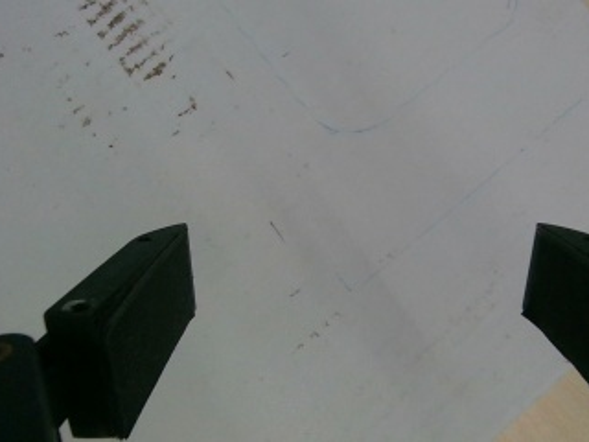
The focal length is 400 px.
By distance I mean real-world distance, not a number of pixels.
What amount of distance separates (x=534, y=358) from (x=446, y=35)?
8.50 inches

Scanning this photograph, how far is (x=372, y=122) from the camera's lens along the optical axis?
256 millimetres

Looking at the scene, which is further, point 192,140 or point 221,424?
point 192,140

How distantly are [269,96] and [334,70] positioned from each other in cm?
4.6

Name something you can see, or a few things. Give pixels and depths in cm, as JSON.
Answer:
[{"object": "bare sheet", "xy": [317, 164], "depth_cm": 25.4}]

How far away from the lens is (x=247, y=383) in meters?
0.239

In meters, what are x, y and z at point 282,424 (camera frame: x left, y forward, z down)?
(0.007, 0.235, 0.119)

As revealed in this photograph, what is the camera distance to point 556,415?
230 mm

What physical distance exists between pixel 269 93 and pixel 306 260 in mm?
111

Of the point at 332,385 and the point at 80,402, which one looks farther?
the point at 332,385

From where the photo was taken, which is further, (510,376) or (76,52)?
(76,52)

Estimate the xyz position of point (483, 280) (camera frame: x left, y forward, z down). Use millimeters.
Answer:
(-118, 242, 37)

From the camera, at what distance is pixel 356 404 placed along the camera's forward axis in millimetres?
235

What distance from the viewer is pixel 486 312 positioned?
0.785ft

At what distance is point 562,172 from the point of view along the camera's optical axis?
0.248 metres

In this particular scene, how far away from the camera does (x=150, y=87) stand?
0.263m

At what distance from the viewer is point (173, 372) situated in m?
0.241

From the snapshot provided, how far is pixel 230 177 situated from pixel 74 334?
7.72 inches
